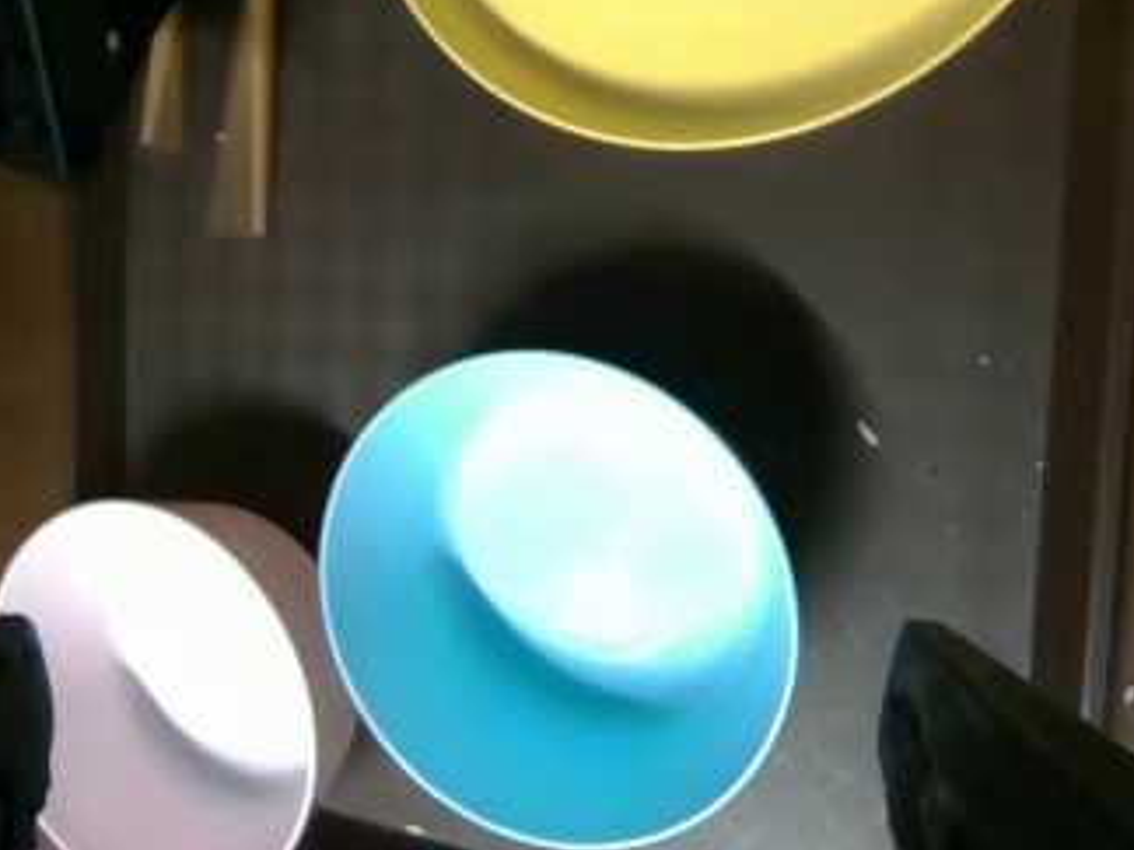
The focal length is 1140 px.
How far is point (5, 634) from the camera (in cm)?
9.1
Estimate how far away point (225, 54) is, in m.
0.352
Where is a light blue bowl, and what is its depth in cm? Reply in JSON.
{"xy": [558, 585], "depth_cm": 31.4}
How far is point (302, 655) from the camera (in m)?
0.303
